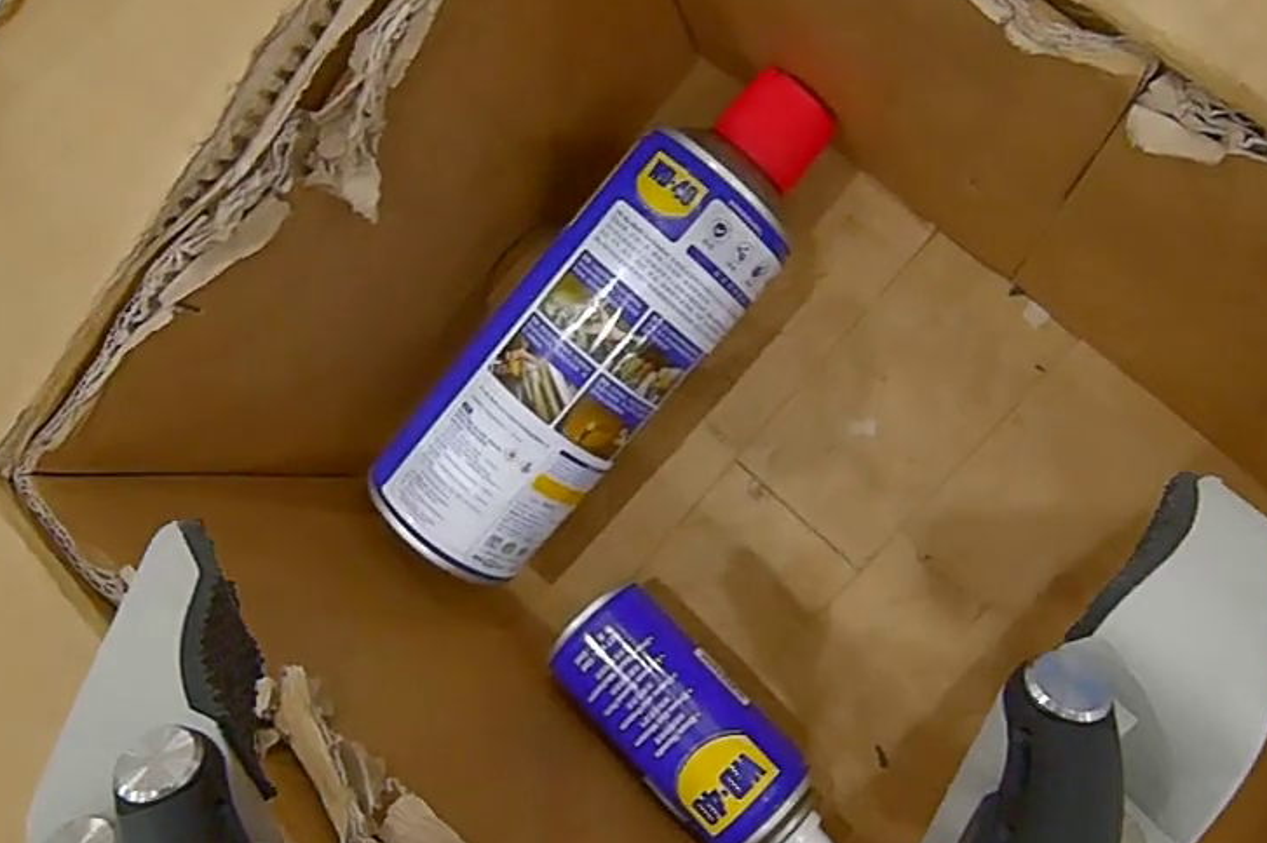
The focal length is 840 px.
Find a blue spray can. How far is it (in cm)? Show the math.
Pixel: (680, 237)
Endpoints: (540, 259), (681, 379)
Apparent size = √((681 − 540)² + (379 − 259)²) = 185 px
True size ≈ 6.0 cm
Distance from the camera = focal length × true size ÷ apparent size = 840 × 6.0 ÷ 185 = 27.2 cm
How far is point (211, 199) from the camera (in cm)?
20.7
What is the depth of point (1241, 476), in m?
0.270
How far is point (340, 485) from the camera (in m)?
0.326
